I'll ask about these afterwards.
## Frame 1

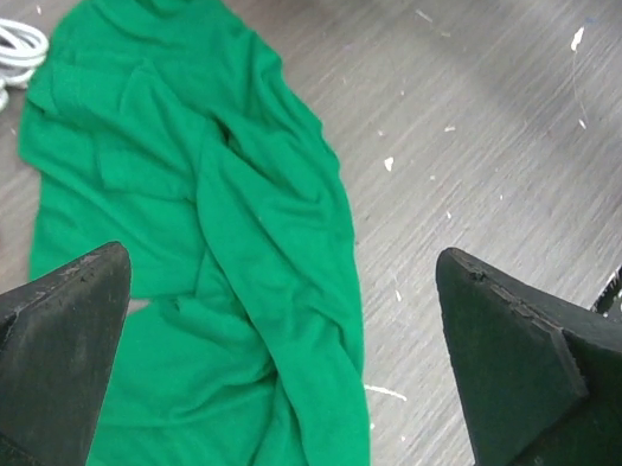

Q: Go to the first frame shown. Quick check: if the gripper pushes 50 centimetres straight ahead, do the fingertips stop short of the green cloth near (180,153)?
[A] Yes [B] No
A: [B] No
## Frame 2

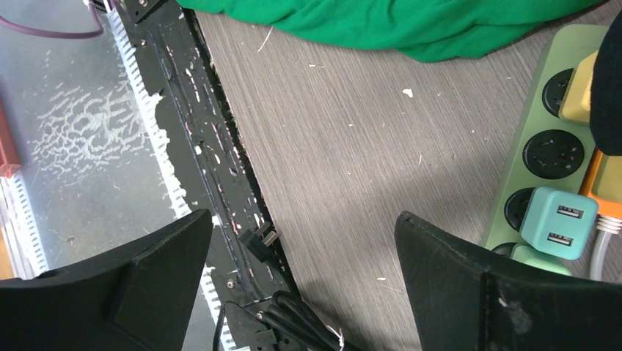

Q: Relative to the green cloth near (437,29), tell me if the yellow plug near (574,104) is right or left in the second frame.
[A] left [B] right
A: [B] right
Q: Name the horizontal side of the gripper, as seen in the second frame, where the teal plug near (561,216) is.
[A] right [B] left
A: [A] right
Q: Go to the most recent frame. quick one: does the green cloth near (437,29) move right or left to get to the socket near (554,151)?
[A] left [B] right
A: [B] right
